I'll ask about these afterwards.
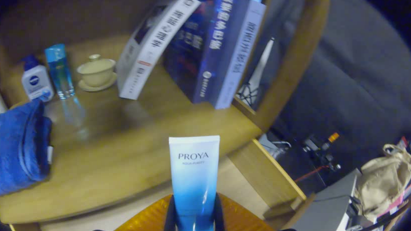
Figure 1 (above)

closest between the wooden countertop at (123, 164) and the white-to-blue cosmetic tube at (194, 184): the white-to-blue cosmetic tube
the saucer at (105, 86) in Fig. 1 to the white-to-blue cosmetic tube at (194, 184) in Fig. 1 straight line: 301 mm
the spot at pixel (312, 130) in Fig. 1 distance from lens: 901 mm
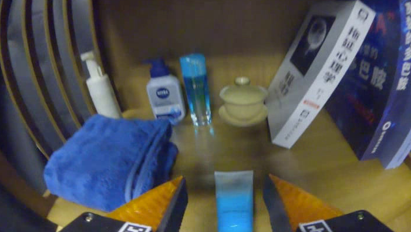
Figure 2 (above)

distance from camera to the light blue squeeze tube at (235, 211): 165 mm
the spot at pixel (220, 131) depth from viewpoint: 327 mm
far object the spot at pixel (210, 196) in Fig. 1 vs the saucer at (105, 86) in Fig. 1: the saucer at (105, 86) in Fig. 1
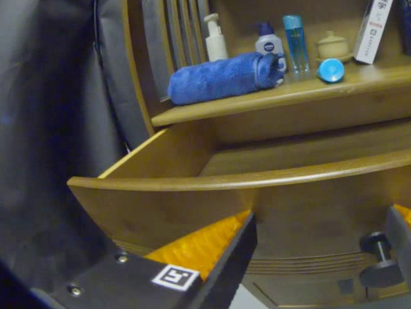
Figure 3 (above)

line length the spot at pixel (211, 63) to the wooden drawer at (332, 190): 312 mm
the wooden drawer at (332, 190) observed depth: 128 mm
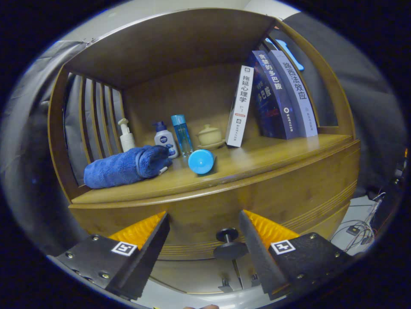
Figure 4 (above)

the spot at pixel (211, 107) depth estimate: 480 mm
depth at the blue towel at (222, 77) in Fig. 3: 349 mm
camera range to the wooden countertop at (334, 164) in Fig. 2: 213 mm
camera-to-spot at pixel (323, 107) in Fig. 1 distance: 792 mm
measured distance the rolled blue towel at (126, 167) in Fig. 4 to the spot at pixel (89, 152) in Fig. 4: 159 mm
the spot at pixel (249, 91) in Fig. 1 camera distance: 1192 mm
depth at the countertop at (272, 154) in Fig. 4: 182 mm
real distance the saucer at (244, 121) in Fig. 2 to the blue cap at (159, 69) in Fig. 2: 177 mm
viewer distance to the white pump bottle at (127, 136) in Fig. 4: 391 mm
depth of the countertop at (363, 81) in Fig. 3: 240 mm
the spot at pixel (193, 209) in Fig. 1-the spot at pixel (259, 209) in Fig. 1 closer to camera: the spot at pixel (193, 209) in Fig. 1
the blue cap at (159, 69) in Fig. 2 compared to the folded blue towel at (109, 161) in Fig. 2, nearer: the folded blue towel
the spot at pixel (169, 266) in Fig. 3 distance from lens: 93 mm
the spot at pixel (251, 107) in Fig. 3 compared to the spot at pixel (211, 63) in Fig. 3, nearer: the spot at pixel (251, 107) in Fig. 3
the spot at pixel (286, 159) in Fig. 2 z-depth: 245 mm
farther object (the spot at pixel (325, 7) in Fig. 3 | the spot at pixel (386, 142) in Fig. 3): the spot at pixel (325, 7) in Fig. 3
